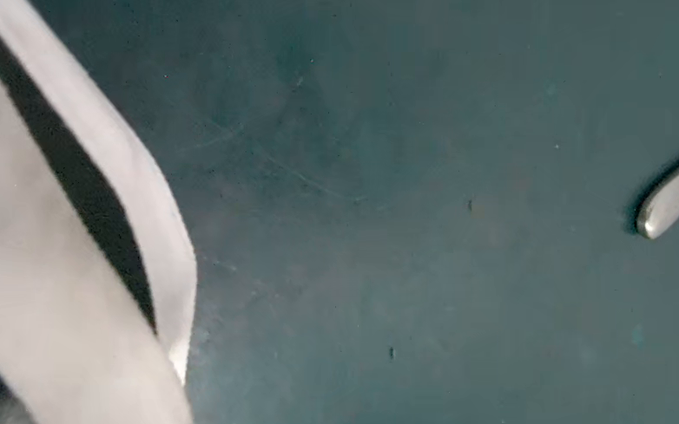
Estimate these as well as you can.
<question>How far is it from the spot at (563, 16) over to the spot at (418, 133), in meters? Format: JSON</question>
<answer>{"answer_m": 0.065}</answer>
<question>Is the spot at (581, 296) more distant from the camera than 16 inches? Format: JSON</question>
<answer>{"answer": false}</answer>
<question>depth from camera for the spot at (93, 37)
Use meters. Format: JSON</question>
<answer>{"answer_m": 0.105}</answer>
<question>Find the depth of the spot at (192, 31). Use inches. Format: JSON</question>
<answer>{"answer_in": 4.6}</answer>
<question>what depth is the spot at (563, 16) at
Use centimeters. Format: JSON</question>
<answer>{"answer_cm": 19.2}</answer>
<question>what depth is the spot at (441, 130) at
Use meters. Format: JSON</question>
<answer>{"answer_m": 0.168}</answer>
